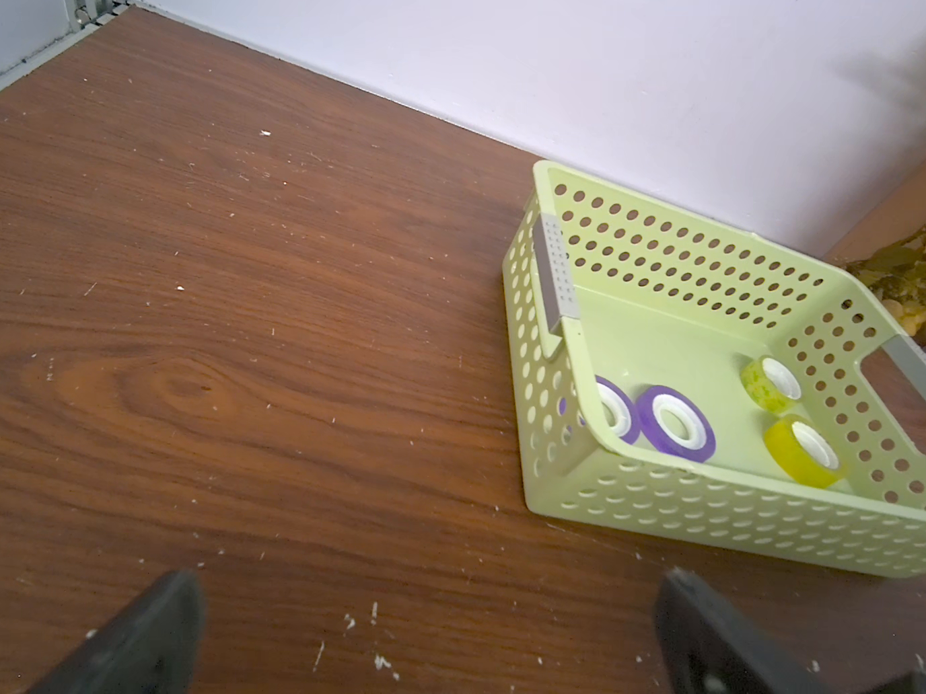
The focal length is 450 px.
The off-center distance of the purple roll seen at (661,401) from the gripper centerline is 6.2 in to the right.
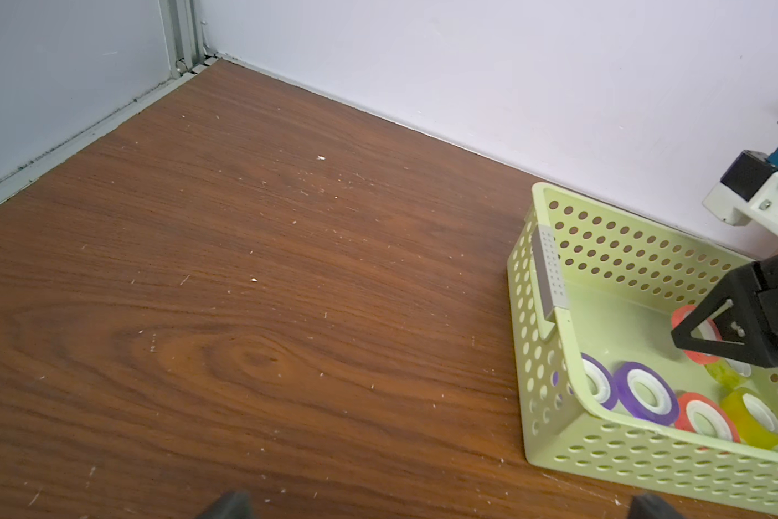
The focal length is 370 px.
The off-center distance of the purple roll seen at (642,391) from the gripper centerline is 6.7 in to the right.
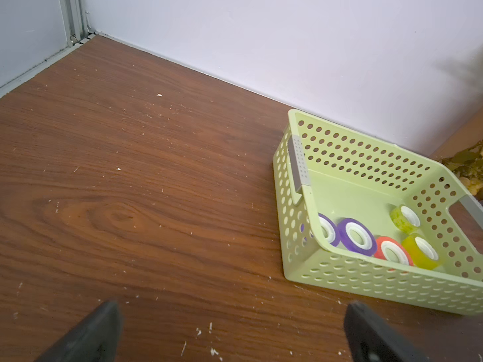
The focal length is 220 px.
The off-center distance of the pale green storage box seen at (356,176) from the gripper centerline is 8.5 in to the right.
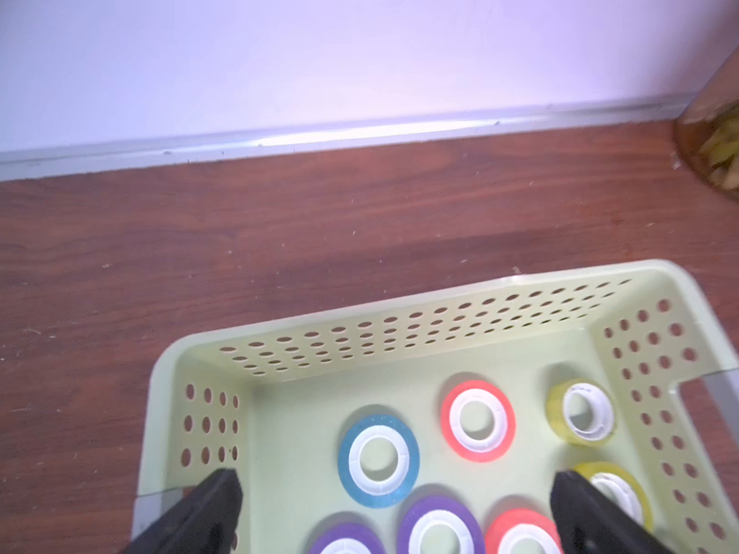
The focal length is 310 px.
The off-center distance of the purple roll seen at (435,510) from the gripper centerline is 0.9 in to the right.
